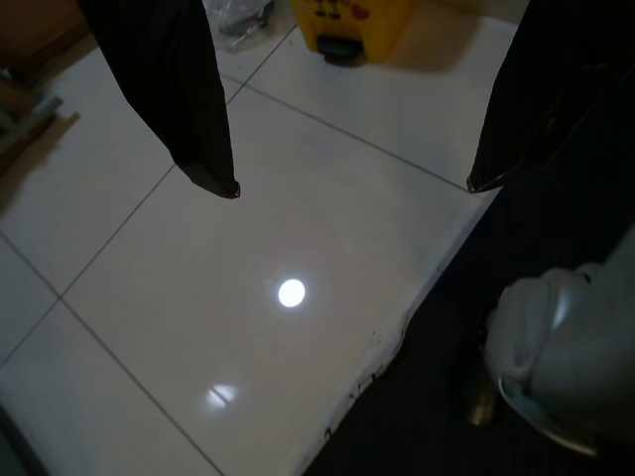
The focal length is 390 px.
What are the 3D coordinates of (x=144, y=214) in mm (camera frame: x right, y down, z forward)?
(-380, -61, 860)

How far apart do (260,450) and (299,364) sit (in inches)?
5.74

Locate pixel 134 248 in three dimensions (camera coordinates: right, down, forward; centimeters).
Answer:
(-39.1, 1.2, 83.7)

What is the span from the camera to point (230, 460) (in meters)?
0.634

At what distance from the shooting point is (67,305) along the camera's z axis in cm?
83.4

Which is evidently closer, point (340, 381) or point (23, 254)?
point (340, 381)

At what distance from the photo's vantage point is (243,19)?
0.986 m

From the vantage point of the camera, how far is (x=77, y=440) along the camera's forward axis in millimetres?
731

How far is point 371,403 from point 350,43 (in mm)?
727

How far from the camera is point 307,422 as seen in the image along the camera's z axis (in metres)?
0.622

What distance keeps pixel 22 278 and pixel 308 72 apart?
80.7 cm

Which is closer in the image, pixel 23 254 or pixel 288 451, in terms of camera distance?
pixel 288 451

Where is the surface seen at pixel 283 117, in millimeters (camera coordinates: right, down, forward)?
(-77, -272, 861)

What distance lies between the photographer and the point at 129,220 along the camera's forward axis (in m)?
0.864

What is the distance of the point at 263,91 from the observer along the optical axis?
90.5 cm

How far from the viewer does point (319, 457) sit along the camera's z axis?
1.971 ft

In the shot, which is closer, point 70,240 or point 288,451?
point 288,451

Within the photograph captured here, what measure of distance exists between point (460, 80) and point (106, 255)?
2.720 ft

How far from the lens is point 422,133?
782mm

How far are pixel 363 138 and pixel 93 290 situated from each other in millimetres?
647

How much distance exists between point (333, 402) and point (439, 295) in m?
0.240
